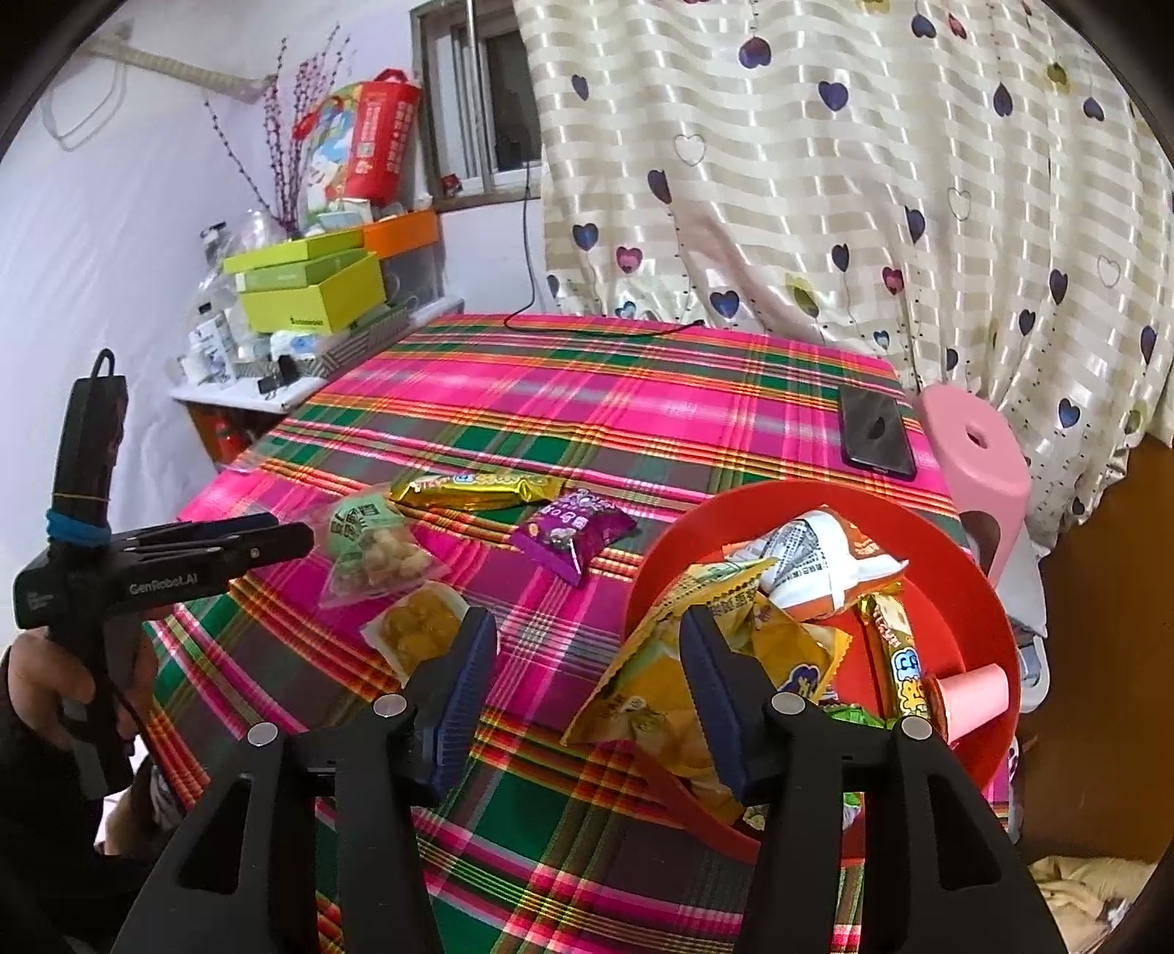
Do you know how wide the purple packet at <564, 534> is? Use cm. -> Maybe 5.7 cm.
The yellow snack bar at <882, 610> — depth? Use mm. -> Around 203 mm.
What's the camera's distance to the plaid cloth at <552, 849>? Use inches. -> Looks like 6.2 in.
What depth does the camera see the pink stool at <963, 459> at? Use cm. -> 43.1 cm.
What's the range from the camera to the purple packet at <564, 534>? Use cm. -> Maybe 26.6 cm.
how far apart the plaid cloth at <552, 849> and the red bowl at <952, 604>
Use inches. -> Estimated: 10.4 in.
